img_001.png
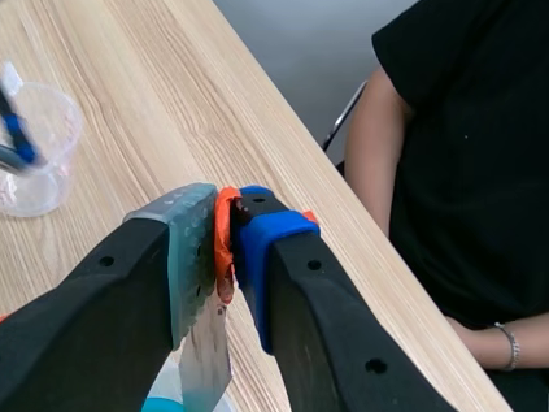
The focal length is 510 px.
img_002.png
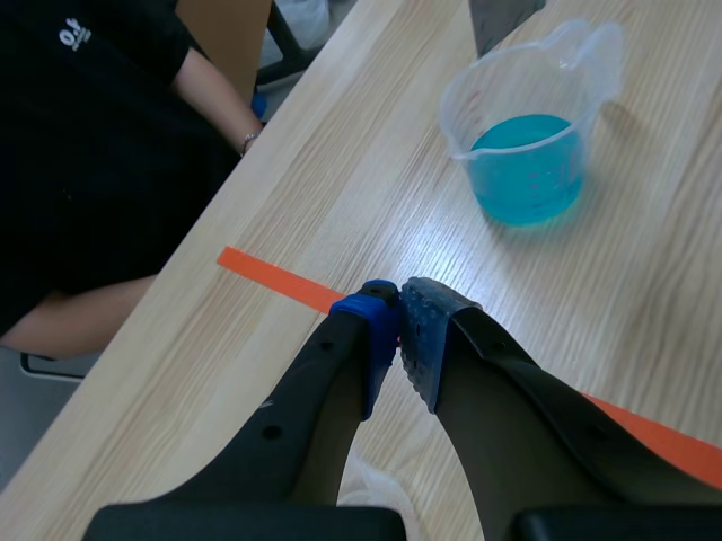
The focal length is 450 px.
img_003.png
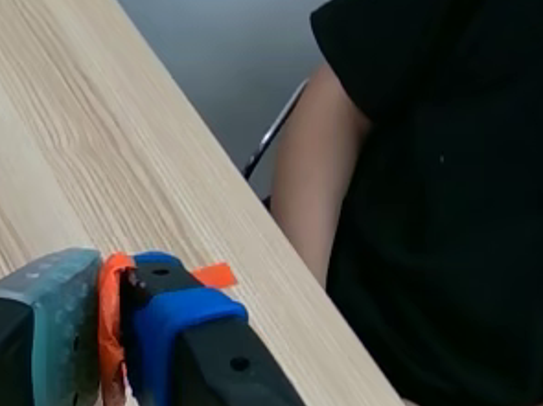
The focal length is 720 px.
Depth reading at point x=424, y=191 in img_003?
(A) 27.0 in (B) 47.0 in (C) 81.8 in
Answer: A
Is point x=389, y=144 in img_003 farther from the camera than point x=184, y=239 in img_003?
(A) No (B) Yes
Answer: B
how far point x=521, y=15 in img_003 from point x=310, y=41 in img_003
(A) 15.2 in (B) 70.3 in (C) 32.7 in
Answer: A
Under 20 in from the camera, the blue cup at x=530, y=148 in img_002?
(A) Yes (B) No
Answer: A
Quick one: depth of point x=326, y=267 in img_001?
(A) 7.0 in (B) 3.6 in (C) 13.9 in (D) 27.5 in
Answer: B
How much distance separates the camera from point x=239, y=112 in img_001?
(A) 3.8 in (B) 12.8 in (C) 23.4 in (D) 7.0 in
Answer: C
